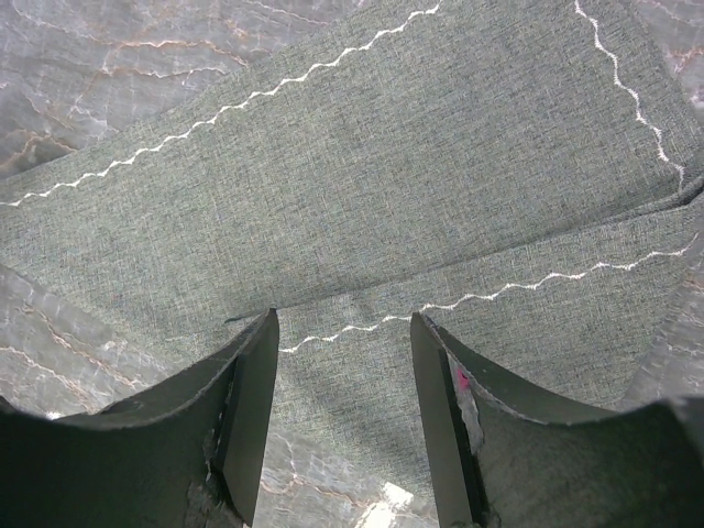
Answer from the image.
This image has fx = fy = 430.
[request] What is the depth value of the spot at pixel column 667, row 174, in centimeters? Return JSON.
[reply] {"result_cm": 22.6}
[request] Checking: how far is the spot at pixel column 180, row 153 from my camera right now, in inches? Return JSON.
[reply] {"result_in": 11.3}
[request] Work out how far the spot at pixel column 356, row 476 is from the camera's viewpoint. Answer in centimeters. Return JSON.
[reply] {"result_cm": 25.4}
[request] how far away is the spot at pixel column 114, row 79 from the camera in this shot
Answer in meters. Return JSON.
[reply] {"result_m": 0.303}
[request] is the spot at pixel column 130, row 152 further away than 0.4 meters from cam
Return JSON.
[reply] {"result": false}
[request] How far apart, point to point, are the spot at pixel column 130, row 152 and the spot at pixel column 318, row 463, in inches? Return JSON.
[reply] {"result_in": 9.5}
